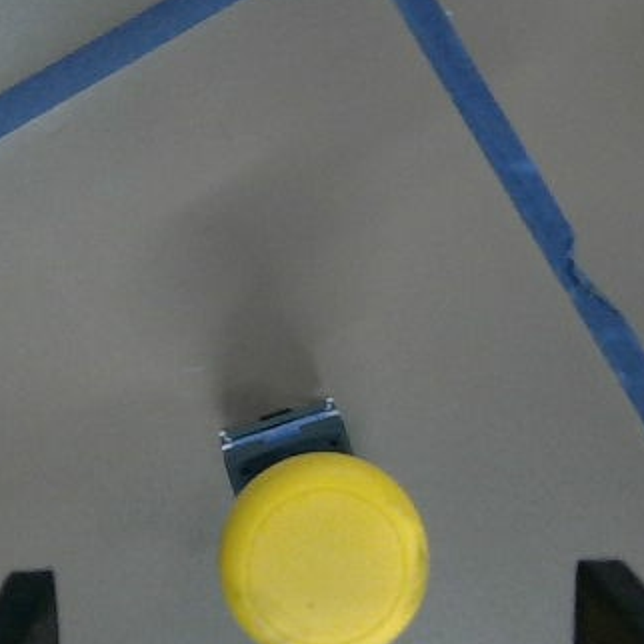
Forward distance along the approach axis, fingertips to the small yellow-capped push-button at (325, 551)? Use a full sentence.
The fingertips would come level with the small yellow-capped push-button at (325, 551) after a forward move of 13 mm.

